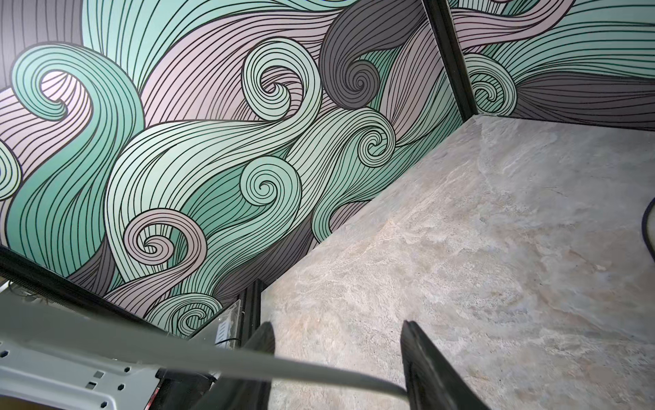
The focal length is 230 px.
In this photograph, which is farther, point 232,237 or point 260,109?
point 232,237

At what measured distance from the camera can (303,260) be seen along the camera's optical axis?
59.9cm

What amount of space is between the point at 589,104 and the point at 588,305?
0.34 metres

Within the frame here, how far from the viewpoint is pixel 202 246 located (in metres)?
0.59

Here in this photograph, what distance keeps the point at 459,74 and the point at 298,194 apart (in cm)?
49.6

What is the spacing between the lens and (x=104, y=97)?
1.426 feet

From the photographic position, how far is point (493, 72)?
514mm

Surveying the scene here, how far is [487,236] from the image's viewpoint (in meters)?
0.36

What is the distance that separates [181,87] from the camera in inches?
18.13

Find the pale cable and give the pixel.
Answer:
(318,374)

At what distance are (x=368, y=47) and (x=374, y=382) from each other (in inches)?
22.77

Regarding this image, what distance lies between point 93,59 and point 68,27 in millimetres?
47

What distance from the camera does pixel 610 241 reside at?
0.880 feet

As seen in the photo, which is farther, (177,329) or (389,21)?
(177,329)

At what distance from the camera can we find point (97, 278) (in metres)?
0.55

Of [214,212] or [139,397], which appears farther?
[214,212]

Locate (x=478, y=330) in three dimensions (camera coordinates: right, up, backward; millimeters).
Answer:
(173, -148, -283)

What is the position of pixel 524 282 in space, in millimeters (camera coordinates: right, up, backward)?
(236, -95, -290)
